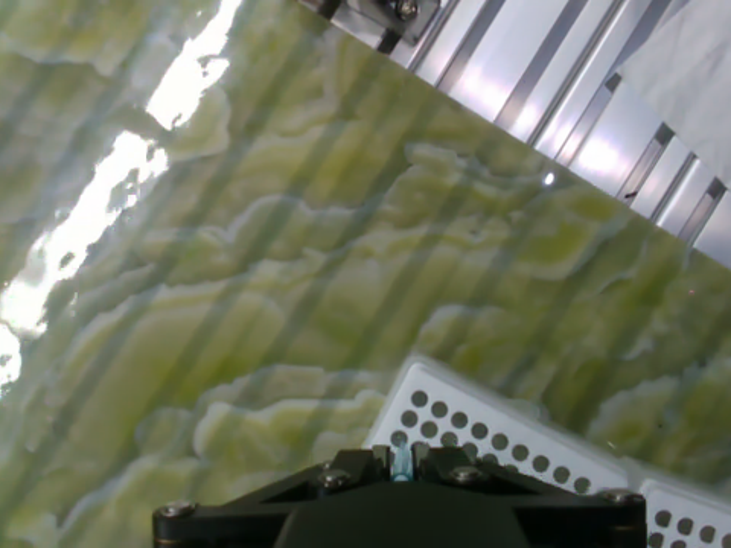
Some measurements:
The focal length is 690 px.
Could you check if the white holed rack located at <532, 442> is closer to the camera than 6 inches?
No.
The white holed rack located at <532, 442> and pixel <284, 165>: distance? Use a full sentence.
Pixel <284, 165> lies at a distance from the white holed rack located at <532, 442> of about 7.9 inches.
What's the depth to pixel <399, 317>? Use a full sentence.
In this image, the depth of pixel <399, 317> is roughly 15.0 inches.
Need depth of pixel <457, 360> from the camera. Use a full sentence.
Looking through the camera, pixel <457, 360> is about 14.8 inches away.
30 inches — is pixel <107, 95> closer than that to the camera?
Yes.
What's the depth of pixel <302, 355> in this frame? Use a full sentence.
As far as I can tell, pixel <302, 355> is 15.1 inches from the camera.
